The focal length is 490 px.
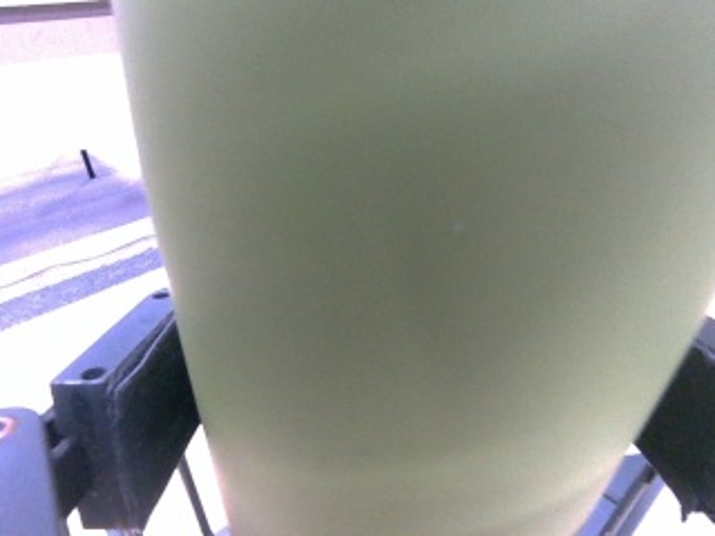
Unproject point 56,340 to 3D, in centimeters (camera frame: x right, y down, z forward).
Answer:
(-18.0, 4.3, 29.1)

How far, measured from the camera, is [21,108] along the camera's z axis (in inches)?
50.14

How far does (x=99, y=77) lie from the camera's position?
1376 millimetres

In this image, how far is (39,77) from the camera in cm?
127.0

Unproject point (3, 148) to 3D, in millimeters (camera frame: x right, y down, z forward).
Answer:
(-936, -316, 1286)

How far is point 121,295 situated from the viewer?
1.069 feet

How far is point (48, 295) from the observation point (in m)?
1.369

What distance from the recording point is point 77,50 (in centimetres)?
130.7

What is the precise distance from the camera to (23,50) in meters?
1.221

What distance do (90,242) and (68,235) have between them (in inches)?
3.93

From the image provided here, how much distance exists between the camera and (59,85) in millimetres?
1313

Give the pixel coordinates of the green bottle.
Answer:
[450,249]
